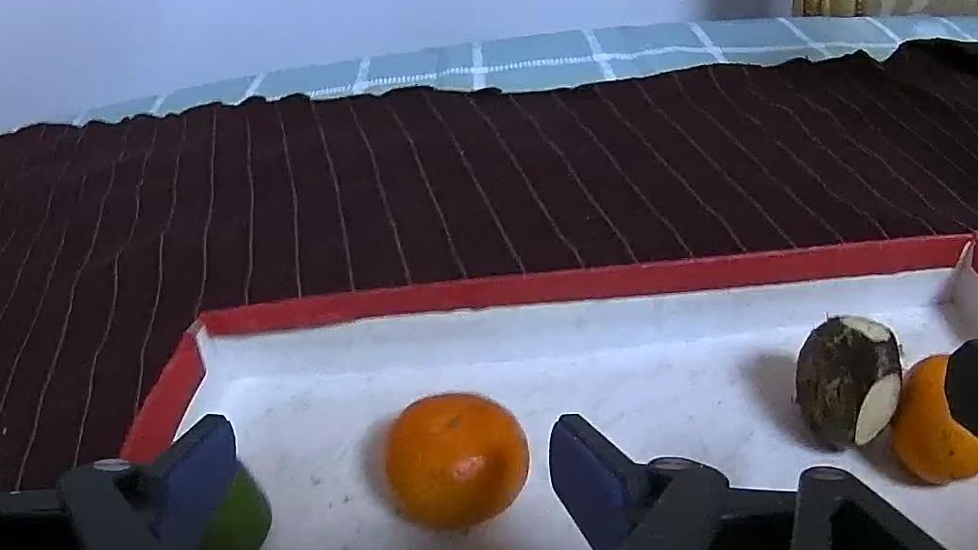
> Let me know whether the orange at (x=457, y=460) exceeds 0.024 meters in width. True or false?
true
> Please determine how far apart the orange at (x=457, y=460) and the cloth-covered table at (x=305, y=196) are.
22.3 centimeters
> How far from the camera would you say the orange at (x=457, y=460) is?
19.5 centimeters
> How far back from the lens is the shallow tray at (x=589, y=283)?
24.2 centimeters
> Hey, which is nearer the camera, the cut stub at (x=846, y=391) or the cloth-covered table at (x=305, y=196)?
the cut stub
